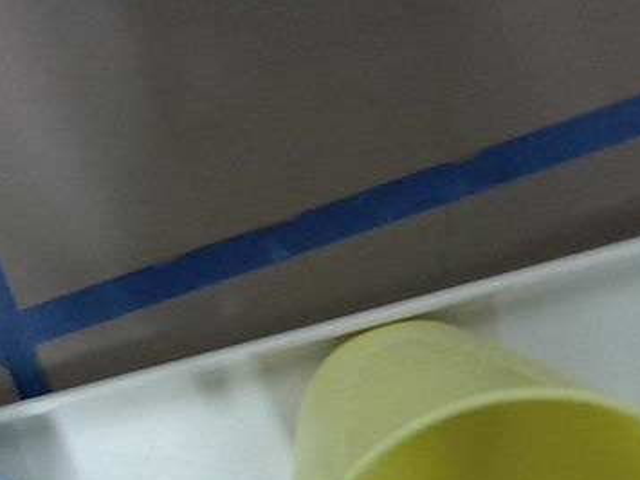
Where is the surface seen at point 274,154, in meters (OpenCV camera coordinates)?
(-0.011, -0.021, 0.206)

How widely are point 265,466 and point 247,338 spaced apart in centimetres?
3.4

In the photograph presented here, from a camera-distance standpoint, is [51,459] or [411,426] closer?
[411,426]

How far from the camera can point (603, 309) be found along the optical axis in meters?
0.218

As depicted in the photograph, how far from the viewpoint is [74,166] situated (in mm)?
200

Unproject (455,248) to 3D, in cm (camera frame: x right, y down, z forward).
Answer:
(3.4, 0.2, 21.5)

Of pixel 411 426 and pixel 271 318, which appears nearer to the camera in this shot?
pixel 411 426

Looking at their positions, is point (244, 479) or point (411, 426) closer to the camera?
point (411, 426)

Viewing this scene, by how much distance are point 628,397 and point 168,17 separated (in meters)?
0.150

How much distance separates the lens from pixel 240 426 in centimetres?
21.2

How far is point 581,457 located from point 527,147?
0.075 meters

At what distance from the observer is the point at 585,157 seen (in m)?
0.216

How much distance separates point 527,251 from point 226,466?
0.094 m

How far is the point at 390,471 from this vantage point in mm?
212

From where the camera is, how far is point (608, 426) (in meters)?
0.180

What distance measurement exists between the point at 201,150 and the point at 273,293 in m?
0.040

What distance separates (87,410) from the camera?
0.206 metres

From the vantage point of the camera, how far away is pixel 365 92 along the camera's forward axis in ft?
0.678

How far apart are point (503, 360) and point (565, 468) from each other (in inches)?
1.11

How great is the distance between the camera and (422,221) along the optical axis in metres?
0.213

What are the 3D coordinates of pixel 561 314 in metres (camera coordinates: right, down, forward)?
(0.060, 0.019, 0.217)
